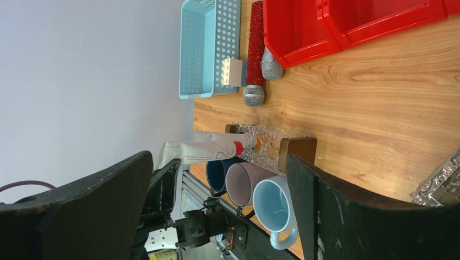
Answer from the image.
how much further does the gripper need to advance to be level with the brown end block located at (299, 146)
I need it in cm. No need to be exact. Leave out the unit. 15
Estimate the left/right move needed to align the gripper with the brown end block located at (299, 146). I need it in cm. No need to be exact. Leave out the unit. Use signs: + is right. 13
